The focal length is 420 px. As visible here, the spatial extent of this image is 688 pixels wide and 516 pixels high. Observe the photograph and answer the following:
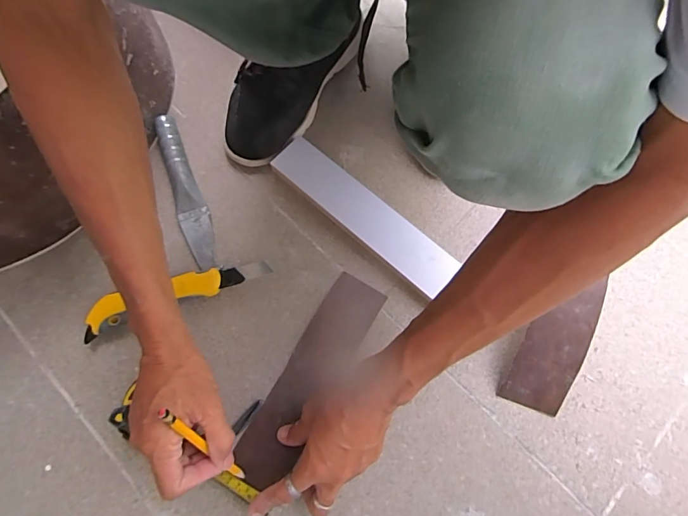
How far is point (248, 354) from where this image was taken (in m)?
0.45

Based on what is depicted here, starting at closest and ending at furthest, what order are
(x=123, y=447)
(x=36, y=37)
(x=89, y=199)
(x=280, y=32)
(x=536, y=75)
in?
1. (x=536, y=75)
2. (x=36, y=37)
3. (x=89, y=199)
4. (x=280, y=32)
5. (x=123, y=447)

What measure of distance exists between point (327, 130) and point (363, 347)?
27.4 cm

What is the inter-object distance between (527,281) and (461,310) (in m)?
0.05

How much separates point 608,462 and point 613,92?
0.42 m

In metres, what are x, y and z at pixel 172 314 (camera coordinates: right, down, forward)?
(-0.142, 0.047, 0.347)

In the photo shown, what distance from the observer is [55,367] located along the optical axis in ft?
1.47

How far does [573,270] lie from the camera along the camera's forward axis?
244 mm

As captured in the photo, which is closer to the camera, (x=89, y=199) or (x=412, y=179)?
(x=89, y=199)

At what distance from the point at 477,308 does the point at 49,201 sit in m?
0.43

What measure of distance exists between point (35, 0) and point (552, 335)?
49.1 centimetres

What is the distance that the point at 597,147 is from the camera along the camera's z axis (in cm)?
17.3

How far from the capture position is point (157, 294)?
33.6 cm

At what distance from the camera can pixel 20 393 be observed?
0.44m

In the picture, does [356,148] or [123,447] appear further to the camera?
[356,148]

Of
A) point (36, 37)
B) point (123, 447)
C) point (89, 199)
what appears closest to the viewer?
point (36, 37)

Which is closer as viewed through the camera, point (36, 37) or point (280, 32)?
point (36, 37)

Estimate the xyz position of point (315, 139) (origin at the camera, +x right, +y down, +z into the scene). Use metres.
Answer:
(-0.036, -0.150, 0.525)

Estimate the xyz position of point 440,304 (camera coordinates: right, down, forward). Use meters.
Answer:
(0.072, 0.035, 0.310)

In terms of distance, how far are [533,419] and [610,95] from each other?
1.233 feet

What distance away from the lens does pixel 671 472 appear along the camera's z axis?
42.8cm

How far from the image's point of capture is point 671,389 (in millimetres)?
449

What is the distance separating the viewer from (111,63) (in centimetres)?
29.6
